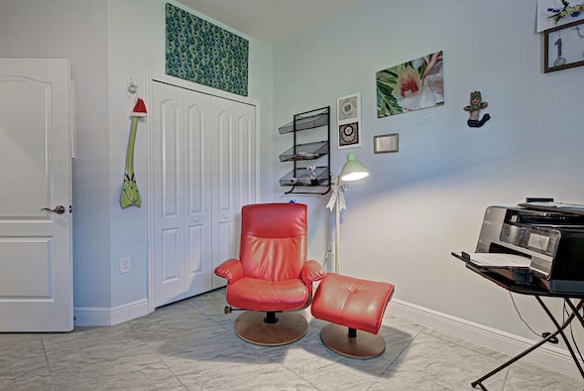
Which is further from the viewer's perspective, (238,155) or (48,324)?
(238,155)

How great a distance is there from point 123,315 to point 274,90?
2820mm

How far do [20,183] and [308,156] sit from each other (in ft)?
7.76

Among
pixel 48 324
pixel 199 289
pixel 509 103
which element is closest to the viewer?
pixel 509 103

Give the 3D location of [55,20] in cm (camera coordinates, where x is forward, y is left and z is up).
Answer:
(232, 186, 138)

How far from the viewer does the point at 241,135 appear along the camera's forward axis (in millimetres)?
3337

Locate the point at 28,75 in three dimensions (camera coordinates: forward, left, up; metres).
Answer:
(2.21, 1.97, 0.89)

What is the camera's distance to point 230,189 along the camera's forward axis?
3.27 m

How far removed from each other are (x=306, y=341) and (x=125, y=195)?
1839 millimetres

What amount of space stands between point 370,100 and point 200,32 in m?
1.82

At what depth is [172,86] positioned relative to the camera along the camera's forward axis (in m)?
2.74

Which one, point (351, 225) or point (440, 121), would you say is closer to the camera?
point (440, 121)

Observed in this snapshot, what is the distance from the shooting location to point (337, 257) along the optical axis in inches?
101

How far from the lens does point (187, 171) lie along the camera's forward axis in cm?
289

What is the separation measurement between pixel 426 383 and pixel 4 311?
300 cm

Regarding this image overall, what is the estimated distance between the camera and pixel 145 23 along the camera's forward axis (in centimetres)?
254

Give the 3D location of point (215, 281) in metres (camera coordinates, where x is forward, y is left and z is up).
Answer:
(3.16, 0.83, -0.94)

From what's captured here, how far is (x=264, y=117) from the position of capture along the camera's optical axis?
3.53 meters

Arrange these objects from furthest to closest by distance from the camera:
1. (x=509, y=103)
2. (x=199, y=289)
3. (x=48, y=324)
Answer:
(x=199, y=289), (x=48, y=324), (x=509, y=103)

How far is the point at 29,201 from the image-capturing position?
7.33 ft

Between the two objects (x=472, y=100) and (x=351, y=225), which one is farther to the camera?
(x=351, y=225)

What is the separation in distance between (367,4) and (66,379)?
3.54 meters

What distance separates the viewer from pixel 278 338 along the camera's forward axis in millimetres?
2074
